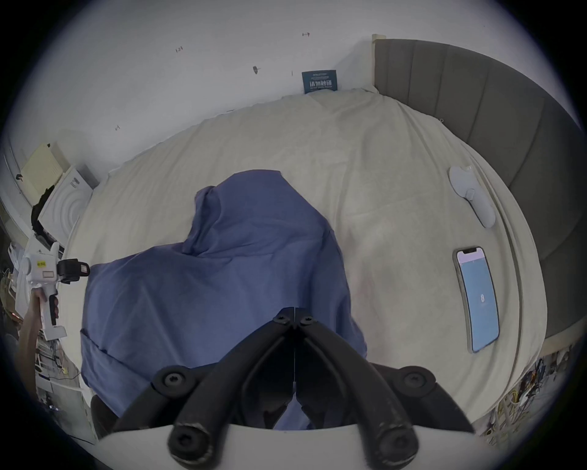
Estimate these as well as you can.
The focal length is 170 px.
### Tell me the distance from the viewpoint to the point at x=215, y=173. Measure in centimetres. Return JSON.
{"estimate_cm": 33.3}

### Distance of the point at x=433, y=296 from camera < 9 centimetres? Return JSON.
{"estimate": false}

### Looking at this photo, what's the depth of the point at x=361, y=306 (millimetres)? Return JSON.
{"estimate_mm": 168}

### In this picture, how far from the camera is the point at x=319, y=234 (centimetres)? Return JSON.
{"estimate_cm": 21.1}

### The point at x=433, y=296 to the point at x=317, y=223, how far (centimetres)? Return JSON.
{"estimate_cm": 17.3}

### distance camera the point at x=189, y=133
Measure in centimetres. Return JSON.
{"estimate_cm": 58.5}

